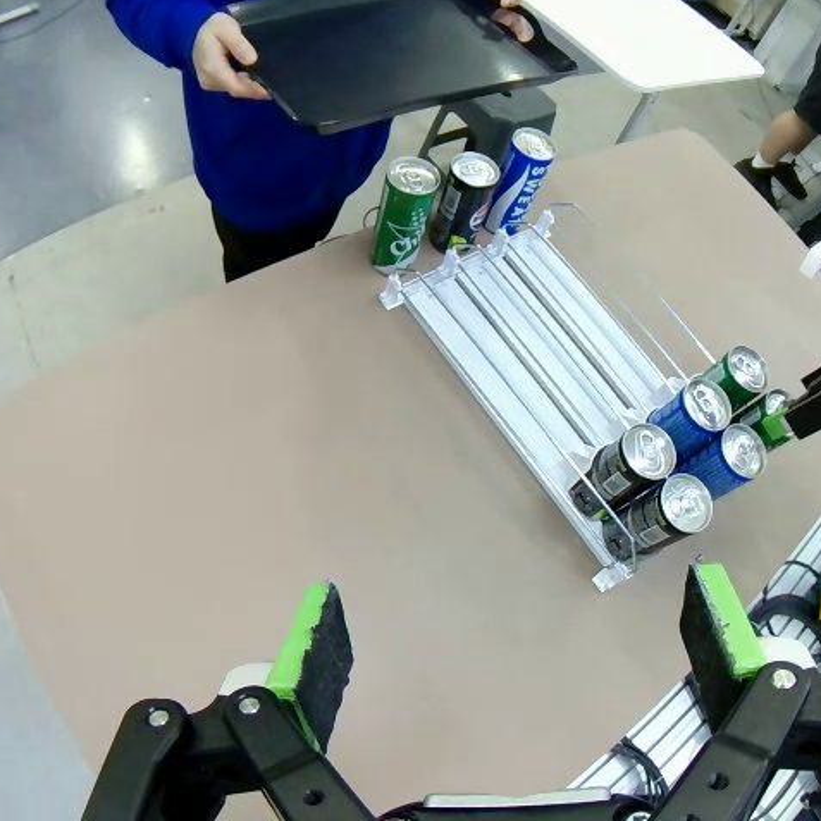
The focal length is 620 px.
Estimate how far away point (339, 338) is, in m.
0.619
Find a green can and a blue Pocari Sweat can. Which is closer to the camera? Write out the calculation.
Green can: at (412, 179), depth ≈ 56.2 cm
Blue Pocari Sweat can: at (734, 460), depth ≈ 51.0 cm
Compare the depths: 51.0 < 56.2
Closer: blue Pocari Sweat can
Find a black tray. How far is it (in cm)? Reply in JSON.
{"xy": [348, 62], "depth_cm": 57.7}
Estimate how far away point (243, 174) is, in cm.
77.3
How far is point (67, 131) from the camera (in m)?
1.690
